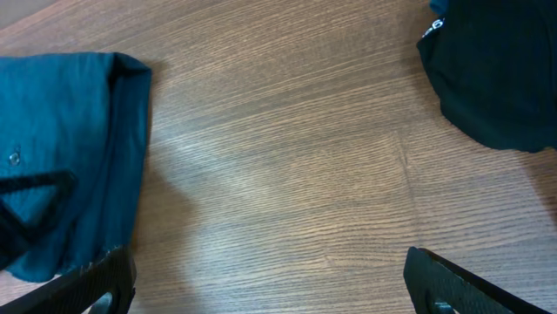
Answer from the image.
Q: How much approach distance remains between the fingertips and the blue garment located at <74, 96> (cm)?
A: 21.3
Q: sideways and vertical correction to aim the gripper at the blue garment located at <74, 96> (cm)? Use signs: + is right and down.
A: -20.8, -0.8
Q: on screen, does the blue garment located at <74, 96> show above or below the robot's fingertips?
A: above
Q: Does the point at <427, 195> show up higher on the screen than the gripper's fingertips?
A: yes
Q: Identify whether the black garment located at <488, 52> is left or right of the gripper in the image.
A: right
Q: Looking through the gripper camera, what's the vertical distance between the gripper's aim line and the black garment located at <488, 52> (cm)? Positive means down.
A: -5.5
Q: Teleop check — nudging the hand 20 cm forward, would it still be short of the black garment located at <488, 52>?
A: no
